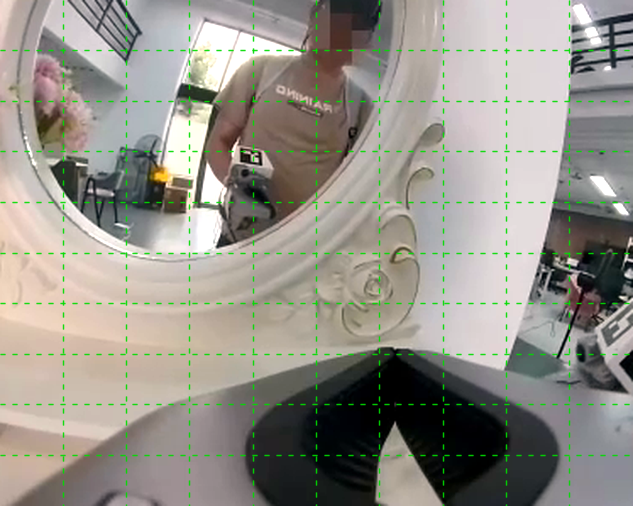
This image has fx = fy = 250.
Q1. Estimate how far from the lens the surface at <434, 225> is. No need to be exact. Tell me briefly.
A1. 15 inches, roughly.

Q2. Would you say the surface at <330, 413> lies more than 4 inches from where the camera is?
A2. no

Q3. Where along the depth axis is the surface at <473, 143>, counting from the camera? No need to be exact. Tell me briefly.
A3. Maybe 14 inches.

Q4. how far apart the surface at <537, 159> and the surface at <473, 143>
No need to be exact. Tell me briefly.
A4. Estimated: 11 inches.

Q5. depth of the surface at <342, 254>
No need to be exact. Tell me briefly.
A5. Depth: 12 inches.

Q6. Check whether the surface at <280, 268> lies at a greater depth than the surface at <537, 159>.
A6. no

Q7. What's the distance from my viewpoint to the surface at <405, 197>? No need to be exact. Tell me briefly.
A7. 12 inches from the camera.

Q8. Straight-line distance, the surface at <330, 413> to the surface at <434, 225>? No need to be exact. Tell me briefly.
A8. Somewhere around 15 inches.

